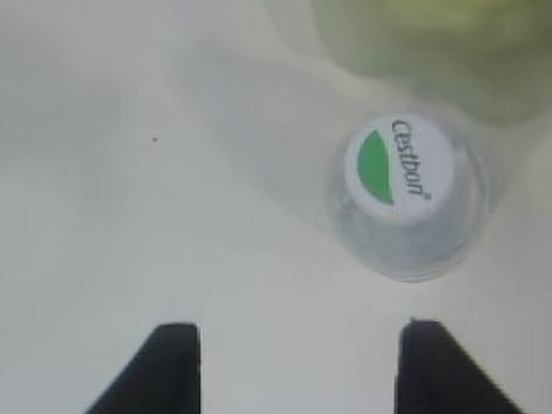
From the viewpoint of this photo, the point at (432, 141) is 24 centimeters away.
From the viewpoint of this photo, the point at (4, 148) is 46 centimeters away.
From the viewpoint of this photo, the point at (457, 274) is 41 centimeters away.
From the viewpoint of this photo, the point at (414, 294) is 41 centimeters away.
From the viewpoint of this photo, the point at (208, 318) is 43 centimeters away.
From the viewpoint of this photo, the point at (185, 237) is 44 centimeters away.
